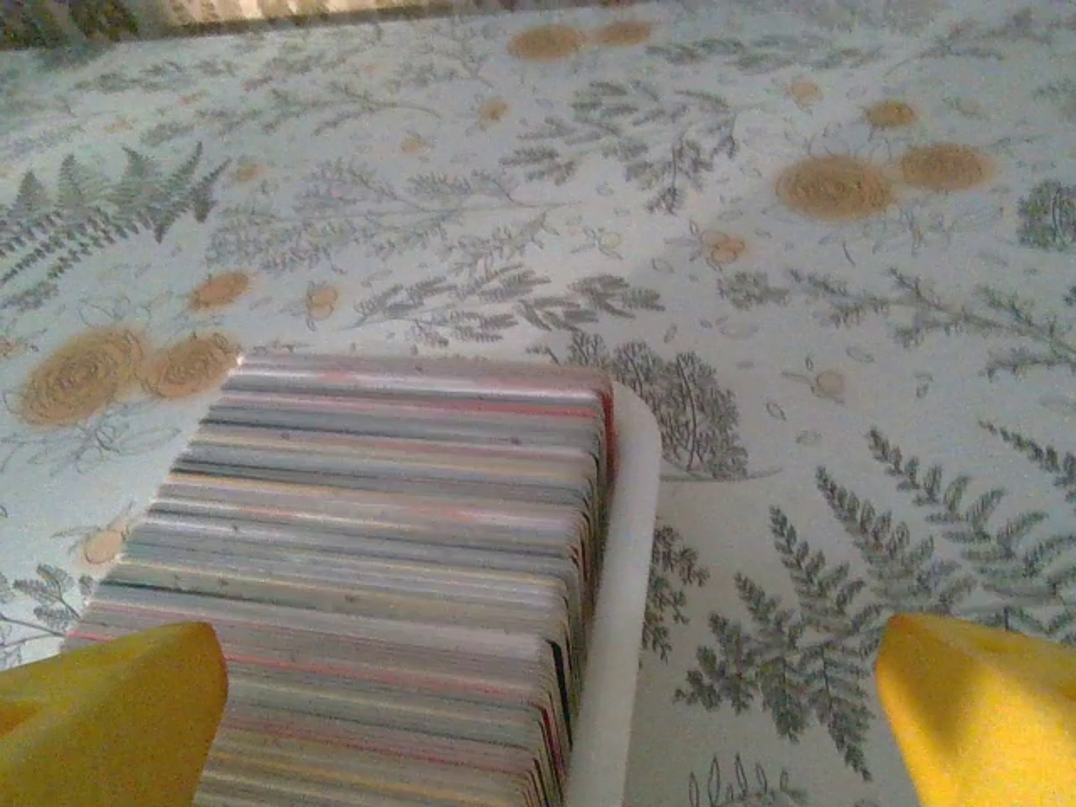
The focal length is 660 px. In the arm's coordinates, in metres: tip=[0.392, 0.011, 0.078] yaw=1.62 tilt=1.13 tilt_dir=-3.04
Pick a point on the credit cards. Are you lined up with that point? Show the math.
Credit cards: at (387, 538)
Spot straight below the gripper: (556, 669)
Error right in the picture ≈ -0.029 m
Error up in the picture ≈ 0.023 m
Picture right, in the arm's axes = (cos(yaw), sin(yaw)) = (cos(1.62), sin(1.62)) = (-0.049, 0.999)
Picture up, in the arm's axes = (-sin(yaw), cos(yaw)) = (-0.999, -0.049)
Move = error right * picture right + error up * picture up = -0.029 * (-0.049, 0.999) + 0.023 * (-0.999, -0.049) = (-0.022, -0.030) m
Target = tip + move = (0.392, 0.011) + (-0.022, -0.030) = (0.370, -0.019) m
Length of the move = sqrt((-0.022)^2 + (-0.030)^2) = 0.037 m
Lined up (within 0.02 m)? 0.037 >= 0.02, so no
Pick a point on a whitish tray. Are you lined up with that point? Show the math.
Whitish tray: at (626, 555)
Spot straight below the gripper: (556, 669)
Error right in the picture ≈ 0.013 m
Error up in the picture ≈ 0.022 m
Picture right, in the arm's axes = (cos(yaw), sin(yaw)) = (cos(1.62), sin(1.62)) = (-0.049, 0.999)
Picture up, in the arm's axes = (-sin(yaw), cos(yaw)) = (-0.999, -0.049)
Move = error right * picture right + error up * picture up = 0.013 * (-0.049, 0.999) + 0.022 * (-0.999, -0.049) = (-0.023, 0.012) m
Target = tip + move = (0.392, 0.011) + (-0.023, 0.012) = (0.369, 0.023) m
Length of the move = sqrt((-0.023)^2 + 0.012^2) = 0.026 m
Lined up (within 0.02 m)? 0.026 >= 0.02, so no
